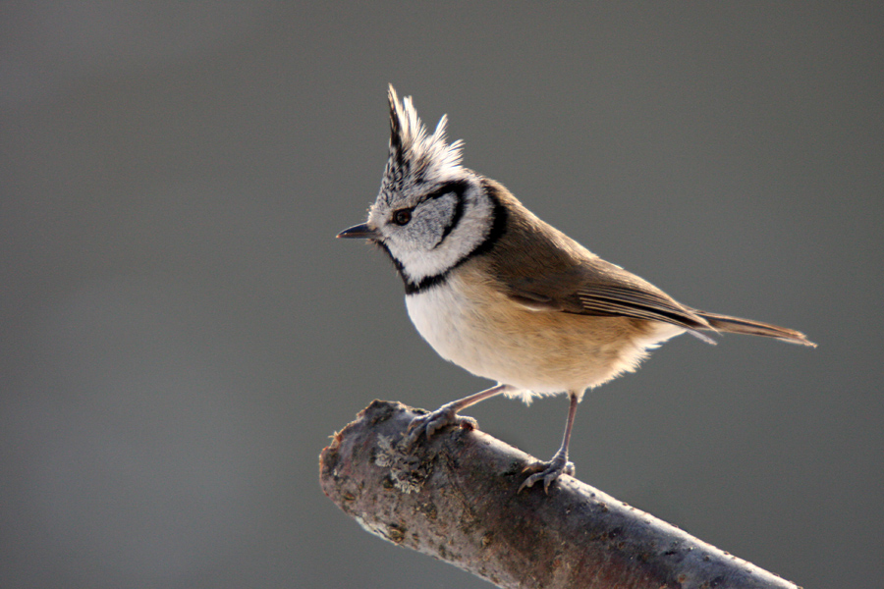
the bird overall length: 10.5 cm.
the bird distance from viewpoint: 19.9 cm.
